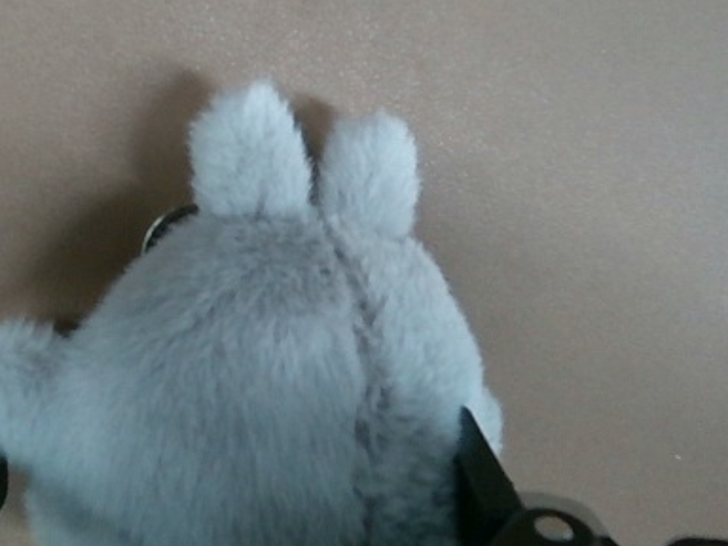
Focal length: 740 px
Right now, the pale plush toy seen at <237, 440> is 4.7 cm from the gripper tips.
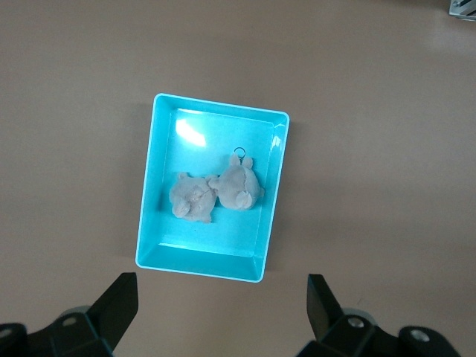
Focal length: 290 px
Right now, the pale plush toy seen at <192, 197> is 40.3 cm from the gripper tips.
